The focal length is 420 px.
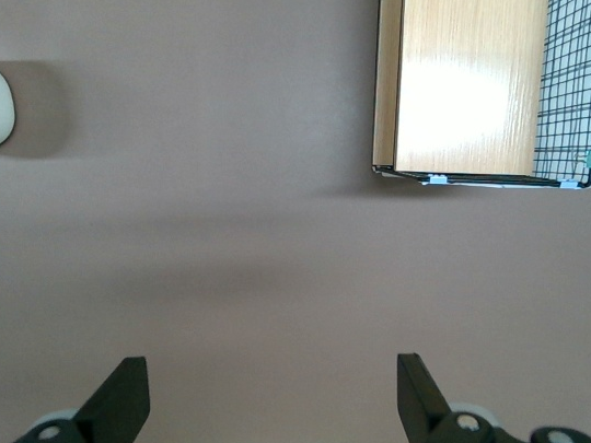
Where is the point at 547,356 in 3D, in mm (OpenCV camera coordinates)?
(399, 213, 661)

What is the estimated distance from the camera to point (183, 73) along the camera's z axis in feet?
1.965

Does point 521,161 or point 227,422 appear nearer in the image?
point 521,161

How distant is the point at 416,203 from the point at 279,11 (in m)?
0.341

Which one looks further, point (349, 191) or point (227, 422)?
point (227, 422)

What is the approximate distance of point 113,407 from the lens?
0.115 meters

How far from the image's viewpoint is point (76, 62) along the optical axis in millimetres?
598

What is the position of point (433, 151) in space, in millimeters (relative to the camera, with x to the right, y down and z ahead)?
(153, -78, 460)

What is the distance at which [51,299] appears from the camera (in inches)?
25.79

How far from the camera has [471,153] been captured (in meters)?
0.461

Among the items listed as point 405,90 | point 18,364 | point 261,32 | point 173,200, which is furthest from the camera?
point 18,364

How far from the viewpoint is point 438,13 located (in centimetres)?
43.7

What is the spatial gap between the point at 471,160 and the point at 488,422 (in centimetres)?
41.4

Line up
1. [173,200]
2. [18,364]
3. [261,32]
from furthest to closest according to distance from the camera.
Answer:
[18,364], [173,200], [261,32]

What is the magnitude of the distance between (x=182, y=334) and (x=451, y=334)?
41.8 cm

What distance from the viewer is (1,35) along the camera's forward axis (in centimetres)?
59.3

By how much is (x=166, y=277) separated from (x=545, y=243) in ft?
1.898

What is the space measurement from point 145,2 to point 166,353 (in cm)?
52.2

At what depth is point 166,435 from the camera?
0.689m

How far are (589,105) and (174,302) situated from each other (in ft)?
1.907

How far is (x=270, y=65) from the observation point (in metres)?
0.596

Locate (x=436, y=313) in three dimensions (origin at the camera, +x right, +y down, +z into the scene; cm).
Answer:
(21.8, 14.2, 65.1)

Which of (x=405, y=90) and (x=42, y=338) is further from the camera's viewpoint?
(x=42, y=338)
